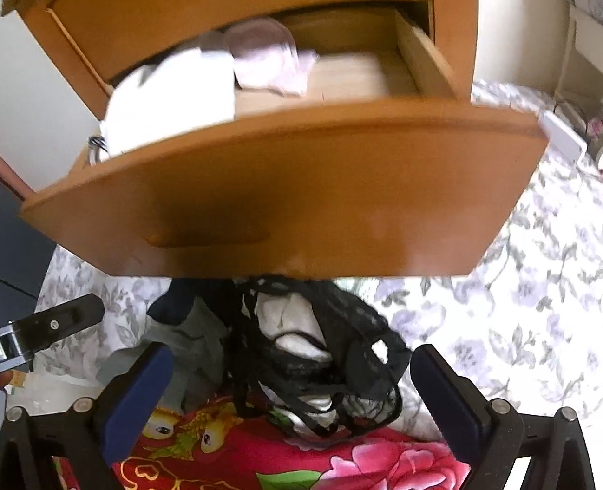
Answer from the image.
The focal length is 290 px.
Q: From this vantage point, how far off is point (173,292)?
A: Around 37.8 centimetres
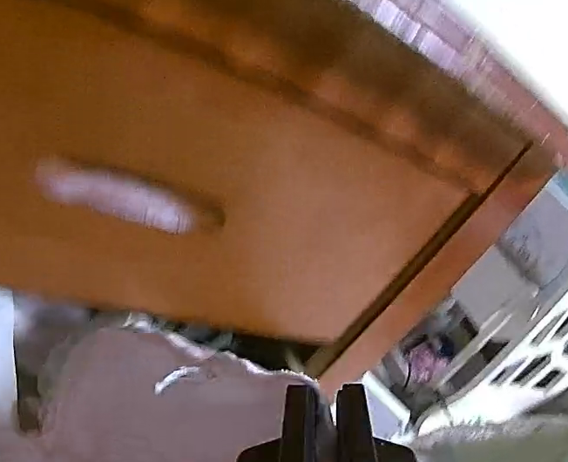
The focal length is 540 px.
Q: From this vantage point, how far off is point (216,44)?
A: Around 20.1 centimetres
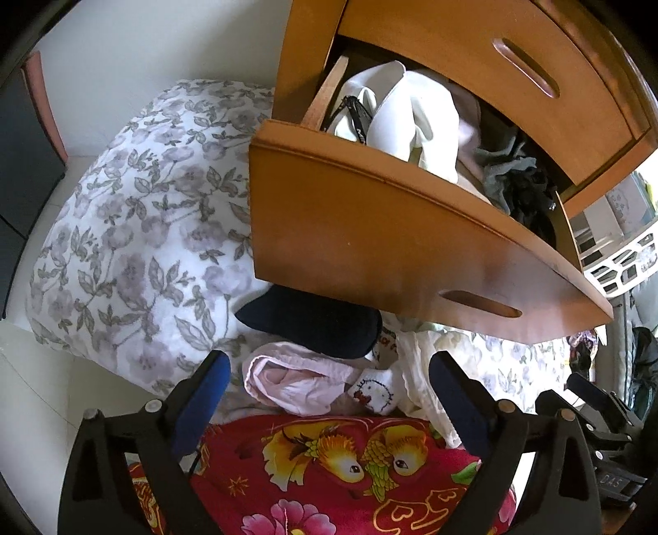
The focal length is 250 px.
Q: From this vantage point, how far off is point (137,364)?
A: Around 25.1 centimetres
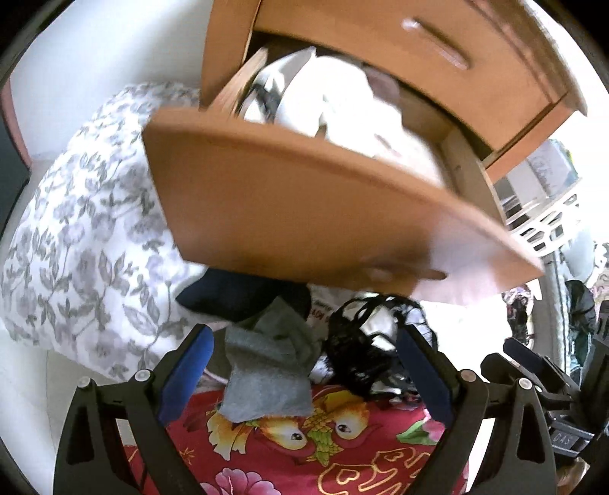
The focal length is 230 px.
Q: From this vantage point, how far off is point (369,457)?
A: Around 15.8 centimetres
